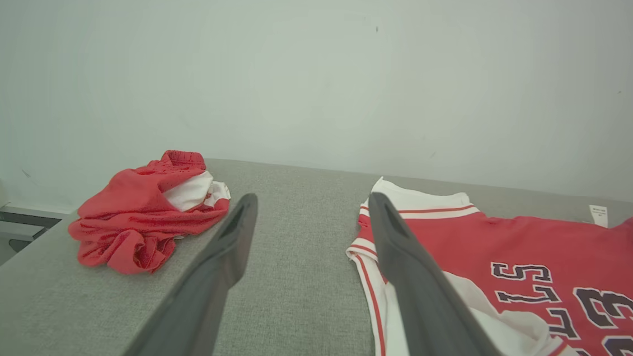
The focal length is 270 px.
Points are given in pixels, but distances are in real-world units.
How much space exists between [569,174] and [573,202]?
25.3cm

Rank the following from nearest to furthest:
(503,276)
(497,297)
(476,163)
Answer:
(497,297) → (503,276) → (476,163)

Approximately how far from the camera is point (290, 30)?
1.821ft

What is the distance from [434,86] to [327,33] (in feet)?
0.814

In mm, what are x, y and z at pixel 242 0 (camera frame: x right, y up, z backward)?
(-143, 341, -535)

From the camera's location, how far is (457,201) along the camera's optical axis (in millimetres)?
374

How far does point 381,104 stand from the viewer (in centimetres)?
60.9

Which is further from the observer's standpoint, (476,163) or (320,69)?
(476,163)

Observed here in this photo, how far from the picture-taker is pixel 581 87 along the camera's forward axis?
593 mm

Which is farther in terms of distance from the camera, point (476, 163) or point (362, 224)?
point (476, 163)

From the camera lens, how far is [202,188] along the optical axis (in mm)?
296

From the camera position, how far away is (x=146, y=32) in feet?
1.820

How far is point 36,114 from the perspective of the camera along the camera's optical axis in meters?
0.619

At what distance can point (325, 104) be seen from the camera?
608 mm

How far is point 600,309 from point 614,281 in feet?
0.222

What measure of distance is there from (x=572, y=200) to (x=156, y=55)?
0.861 m

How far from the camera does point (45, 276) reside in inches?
9.29

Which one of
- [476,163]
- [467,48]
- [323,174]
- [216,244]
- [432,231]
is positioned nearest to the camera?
[216,244]

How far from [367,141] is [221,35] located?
37.9 cm

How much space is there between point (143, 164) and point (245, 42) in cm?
38.5

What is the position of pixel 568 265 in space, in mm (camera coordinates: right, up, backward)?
(285, -99, -300)

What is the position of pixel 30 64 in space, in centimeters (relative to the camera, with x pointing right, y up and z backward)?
(-63.8, 25.6, -57.6)

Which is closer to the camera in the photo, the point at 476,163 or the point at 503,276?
the point at 503,276
